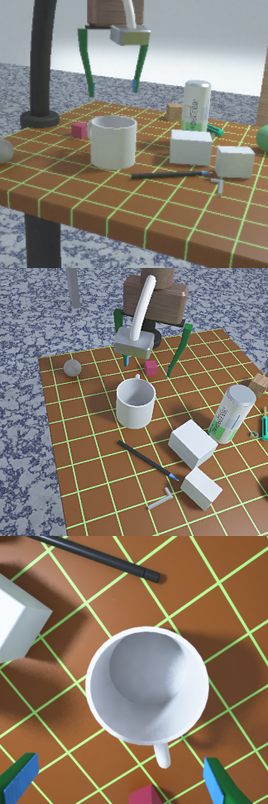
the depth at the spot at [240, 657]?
Roughly 211 mm.
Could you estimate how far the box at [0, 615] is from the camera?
Close to 170 mm.
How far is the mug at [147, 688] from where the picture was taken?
It's roughly 219 mm from the lens.
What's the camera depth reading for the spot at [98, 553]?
The depth is 193 mm.
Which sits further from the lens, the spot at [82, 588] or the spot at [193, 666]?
Probably the spot at [82, 588].
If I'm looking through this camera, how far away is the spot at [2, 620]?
It's about 170 mm away.
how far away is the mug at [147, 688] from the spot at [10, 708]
Roughly 144 mm in a straight line.
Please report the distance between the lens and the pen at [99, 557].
The pen at [99, 557] sits about 194 mm away.
